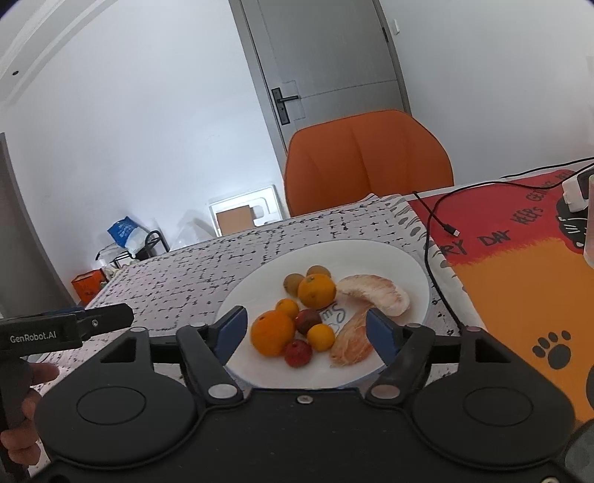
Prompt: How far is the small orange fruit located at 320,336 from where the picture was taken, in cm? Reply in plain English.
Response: The small orange fruit located at 320,336 lies at roughly 22.3 centimeters from the camera.

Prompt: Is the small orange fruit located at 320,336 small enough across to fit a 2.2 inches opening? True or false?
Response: True

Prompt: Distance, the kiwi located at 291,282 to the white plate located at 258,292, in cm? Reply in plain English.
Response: The kiwi located at 291,282 and the white plate located at 258,292 sit about 4.0 centimeters from each other.

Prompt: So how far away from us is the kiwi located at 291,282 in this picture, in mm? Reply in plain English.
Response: The range from the camera to the kiwi located at 291,282 is 299 millimeters.

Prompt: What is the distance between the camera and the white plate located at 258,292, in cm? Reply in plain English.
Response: The z-distance from the camera to the white plate located at 258,292 is 30.5 centimeters.

